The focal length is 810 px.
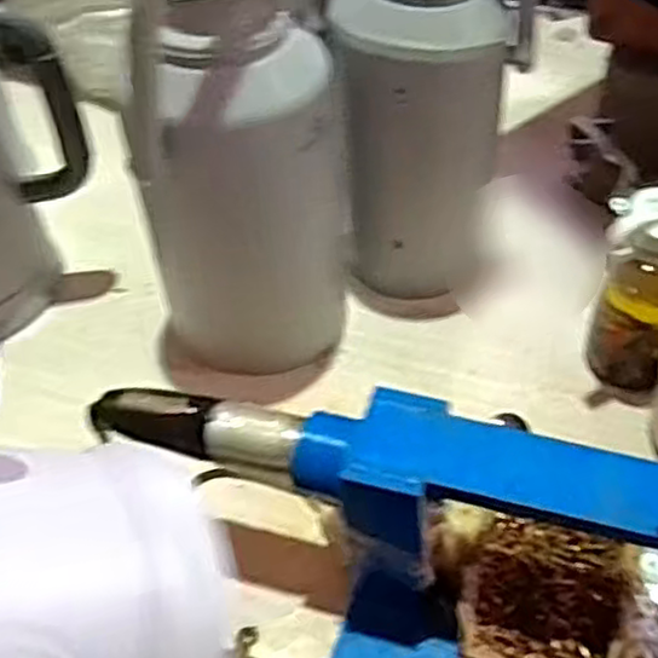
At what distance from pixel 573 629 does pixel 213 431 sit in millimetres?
273

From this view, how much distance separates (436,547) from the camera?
596mm

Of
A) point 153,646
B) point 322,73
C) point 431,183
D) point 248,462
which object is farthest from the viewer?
point 431,183

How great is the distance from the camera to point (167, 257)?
715 millimetres

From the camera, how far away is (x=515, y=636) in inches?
21.95

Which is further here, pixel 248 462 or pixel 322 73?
pixel 322 73

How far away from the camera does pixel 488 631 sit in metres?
0.56

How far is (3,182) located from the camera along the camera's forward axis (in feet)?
2.51

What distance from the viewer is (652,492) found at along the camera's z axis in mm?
467

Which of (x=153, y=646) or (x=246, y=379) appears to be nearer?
(x=153, y=646)

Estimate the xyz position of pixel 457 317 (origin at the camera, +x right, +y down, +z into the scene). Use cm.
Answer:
(13.4, -1.3, 82.2)

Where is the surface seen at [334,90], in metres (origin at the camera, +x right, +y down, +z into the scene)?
(0.007, -0.214, 0.714)

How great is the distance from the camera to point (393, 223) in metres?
0.77

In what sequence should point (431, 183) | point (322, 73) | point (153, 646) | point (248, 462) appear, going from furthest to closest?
point (431, 183)
point (322, 73)
point (248, 462)
point (153, 646)

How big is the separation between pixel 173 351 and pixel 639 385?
427mm

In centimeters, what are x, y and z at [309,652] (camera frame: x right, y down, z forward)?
(-0.7, 22.0, 60.9)

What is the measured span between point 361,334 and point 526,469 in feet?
1.09

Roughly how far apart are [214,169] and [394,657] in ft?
1.20

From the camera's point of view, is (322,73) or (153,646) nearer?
(153,646)

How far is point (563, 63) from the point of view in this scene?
1.06 m

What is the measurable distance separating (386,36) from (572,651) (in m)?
0.48

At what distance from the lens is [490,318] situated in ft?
2.69

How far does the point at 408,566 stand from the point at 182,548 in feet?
0.70
